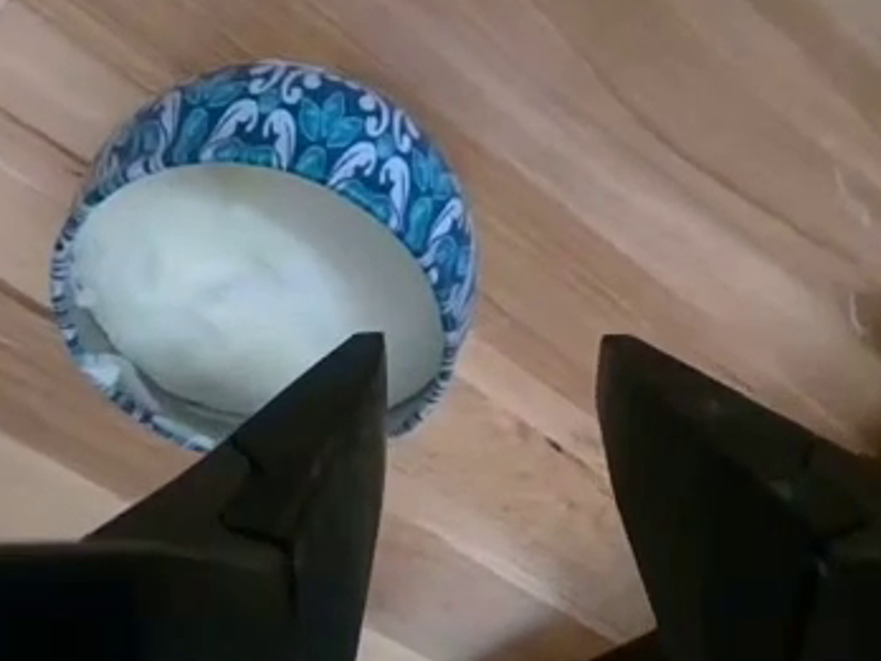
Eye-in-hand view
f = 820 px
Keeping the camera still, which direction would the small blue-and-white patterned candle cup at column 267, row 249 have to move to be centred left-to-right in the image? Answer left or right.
Right.
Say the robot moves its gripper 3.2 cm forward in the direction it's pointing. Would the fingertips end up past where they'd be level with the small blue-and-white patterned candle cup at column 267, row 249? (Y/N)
Y.
